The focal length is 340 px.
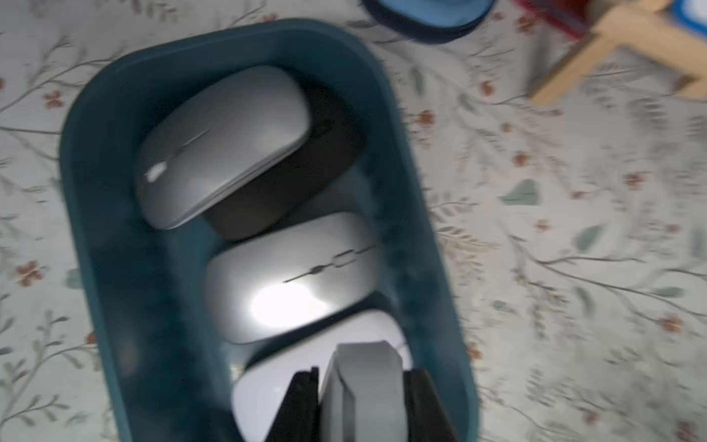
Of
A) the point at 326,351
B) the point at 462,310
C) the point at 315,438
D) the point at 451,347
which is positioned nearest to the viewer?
the point at 315,438

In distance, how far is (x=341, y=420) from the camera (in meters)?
0.07

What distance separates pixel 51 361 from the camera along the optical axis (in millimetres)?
211

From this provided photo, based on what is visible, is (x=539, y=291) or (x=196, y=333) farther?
(x=539, y=291)

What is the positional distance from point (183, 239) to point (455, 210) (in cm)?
18.3

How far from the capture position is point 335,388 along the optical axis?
7.0cm

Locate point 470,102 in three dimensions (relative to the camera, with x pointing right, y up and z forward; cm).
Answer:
(8.7, 8.4, 24.7)

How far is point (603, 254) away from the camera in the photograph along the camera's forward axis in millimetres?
257

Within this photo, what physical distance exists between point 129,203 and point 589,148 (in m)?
0.32

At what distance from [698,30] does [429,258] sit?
186 mm

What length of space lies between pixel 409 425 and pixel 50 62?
0.28m

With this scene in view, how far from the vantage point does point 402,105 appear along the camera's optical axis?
0.788ft

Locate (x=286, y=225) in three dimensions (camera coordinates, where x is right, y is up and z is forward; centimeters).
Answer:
(-4.5, -0.2, 22.5)

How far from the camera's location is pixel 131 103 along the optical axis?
17.4cm

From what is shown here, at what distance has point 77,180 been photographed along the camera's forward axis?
0.16 metres

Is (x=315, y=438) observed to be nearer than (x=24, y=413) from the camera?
Yes

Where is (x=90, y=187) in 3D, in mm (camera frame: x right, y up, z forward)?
(-127, 16, 164)

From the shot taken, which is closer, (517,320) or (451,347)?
(451,347)

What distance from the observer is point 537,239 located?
25.1cm

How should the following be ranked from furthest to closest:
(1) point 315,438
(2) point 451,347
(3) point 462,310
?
(3) point 462,310 → (2) point 451,347 → (1) point 315,438

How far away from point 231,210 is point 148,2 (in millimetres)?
149

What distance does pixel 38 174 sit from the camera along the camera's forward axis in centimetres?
21.1

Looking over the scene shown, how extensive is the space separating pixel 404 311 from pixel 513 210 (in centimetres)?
10.7
